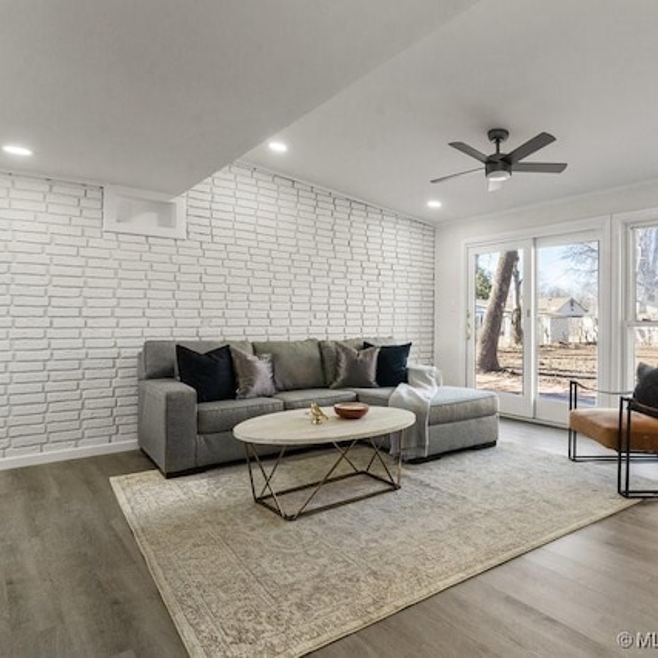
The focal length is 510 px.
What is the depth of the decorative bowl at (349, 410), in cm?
311.9
